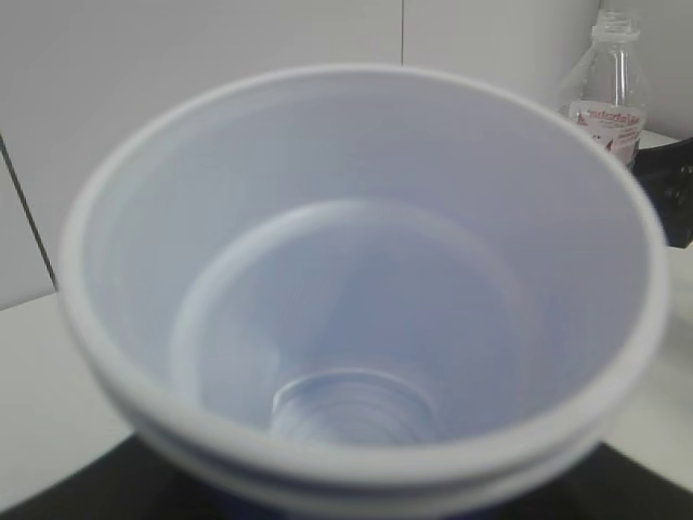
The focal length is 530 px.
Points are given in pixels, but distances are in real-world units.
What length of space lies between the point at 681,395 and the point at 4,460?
0.446 meters

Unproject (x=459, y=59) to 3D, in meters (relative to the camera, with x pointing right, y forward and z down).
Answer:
(0.137, 0.651, -0.223)

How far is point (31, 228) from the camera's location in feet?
1.485

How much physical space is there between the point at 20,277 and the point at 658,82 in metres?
0.839

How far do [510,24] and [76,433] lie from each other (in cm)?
64.2

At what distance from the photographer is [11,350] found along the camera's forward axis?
42.4cm

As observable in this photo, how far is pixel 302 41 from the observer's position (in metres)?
0.521

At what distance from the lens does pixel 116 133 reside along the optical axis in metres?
0.458

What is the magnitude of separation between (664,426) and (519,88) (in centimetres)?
51.7

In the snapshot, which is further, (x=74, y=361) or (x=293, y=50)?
(x=293, y=50)

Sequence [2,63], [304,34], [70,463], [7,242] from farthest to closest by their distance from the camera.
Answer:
[304,34]
[7,242]
[2,63]
[70,463]

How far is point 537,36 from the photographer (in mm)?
715

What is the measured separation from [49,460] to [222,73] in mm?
337

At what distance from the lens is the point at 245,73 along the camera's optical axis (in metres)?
0.501

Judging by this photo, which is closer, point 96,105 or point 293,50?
point 96,105

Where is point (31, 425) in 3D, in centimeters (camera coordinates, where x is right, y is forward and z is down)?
(-21.2, 36.2, 12.3)

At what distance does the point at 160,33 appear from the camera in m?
0.444

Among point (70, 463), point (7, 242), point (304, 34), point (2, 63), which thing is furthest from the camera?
point (304, 34)

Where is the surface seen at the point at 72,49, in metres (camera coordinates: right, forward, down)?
(-0.211, 0.412, -0.148)

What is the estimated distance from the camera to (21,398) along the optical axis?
1.255 ft

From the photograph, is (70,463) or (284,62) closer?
(70,463)

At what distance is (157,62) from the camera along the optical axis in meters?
0.452

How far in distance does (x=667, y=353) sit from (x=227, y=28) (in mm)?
445
